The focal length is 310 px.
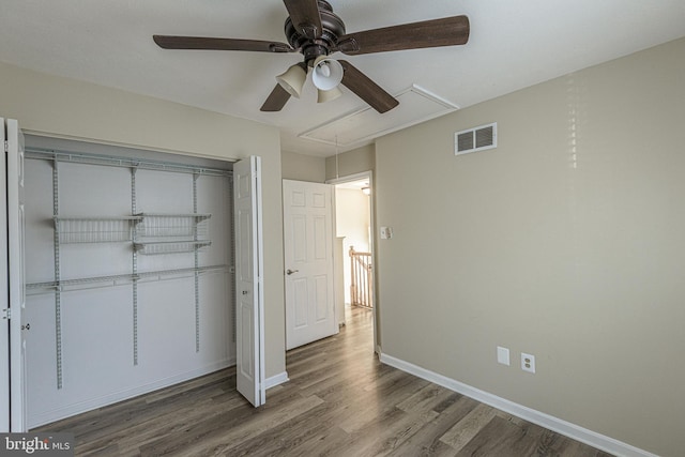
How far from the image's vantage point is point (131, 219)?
2.84 metres

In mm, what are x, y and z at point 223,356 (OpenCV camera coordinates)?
(-1308, 1408, 3418)

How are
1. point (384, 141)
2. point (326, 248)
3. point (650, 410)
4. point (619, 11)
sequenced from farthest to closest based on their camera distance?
point (326, 248) > point (384, 141) > point (650, 410) > point (619, 11)

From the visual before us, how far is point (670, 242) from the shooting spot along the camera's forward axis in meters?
1.83

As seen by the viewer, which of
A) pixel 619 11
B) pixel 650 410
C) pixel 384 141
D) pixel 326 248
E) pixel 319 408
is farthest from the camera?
pixel 326 248

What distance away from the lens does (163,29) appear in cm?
161

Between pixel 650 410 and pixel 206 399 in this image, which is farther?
pixel 206 399

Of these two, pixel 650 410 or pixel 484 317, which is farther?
pixel 484 317

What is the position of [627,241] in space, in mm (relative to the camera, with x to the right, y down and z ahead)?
(1797, 81, 1965)

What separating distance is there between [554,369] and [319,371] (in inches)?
82.6

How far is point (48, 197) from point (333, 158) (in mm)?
2945

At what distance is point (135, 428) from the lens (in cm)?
236

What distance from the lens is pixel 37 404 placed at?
2.41m

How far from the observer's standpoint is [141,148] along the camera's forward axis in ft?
7.92

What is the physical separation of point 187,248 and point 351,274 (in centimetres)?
351

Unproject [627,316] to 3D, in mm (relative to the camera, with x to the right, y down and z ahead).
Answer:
(1801, 554, 1970)

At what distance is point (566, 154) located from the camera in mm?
2188

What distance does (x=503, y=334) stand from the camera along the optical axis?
2523 millimetres

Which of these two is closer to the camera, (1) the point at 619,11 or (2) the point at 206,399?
(1) the point at 619,11

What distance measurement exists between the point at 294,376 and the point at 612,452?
252 centimetres

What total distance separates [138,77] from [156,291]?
1909 millimetres

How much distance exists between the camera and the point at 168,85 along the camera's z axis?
2.22 m

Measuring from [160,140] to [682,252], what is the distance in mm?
3541
